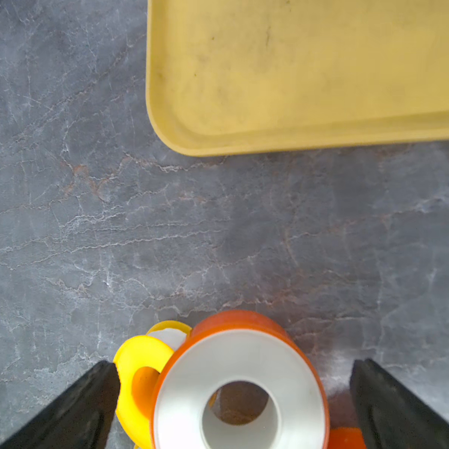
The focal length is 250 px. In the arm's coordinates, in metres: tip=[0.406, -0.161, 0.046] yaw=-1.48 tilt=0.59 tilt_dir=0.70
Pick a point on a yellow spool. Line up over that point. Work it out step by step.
Yellow spool: pixel (137, 371)
Where the gripper would land: (238, 363)
Offset right in the image ~ -0.065 m
Offset up in the image ~ -0.023 m
Image right, in the arm's axes = (cos(yaw), sin(yaw)) = (cos(-1.48), sin(-1.48)) = (0.091, -0.996)
Image up, in the arm's axes = (-sin(yaw), cos(yaw)) = (0.996, 0.091)
Move = offset right * image right + offset up * image up = -0.065 * (0.091, -0.996) + (-0.023) * (0.996, 0.091) = (-0.029, 0.063) m
Target = tip + move = (0.406, -0.161) + (-0.029, 0.063) = (0.377, -0.098) m
Length of the move = sqrt((-0.029)**2 + 0.063**2) = 0.069 m
Lined up before the move (within 0.02 m)? 0.069 >= 0.02, so no
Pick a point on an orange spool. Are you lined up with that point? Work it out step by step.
Orange spool: pixel (187, 390)
Where the gripper would land: (238, 363)
Offset right in the image ~ -0.019 m
Offset up in the image ~ -0.010 m
Image right, in the arm's axes = (cos(yaw), sin(yaw)) = (cos(-1.48), sin(-1.48)) = (0.091, -0.996)
Image up, in the arm's axes = (-sin(yaw), cos(yaw)) = (0.996, 0.091)
Move = offset right * image right + offset up * image up = -0.019 * (0.091, -0.996) + (-0.010) * (0.996, 0.091) = (-0.012, 0.018) m
Target = tip + move = (0.406, -0.161) + (-0.012, 0.018) = (0.394, -0.143) m
Length of the move = sqrt((-0.012)**2 + 0.018**2) = 0.022 m
Lined up (within 0.02 m)? 0.022 >= 0.02, so no
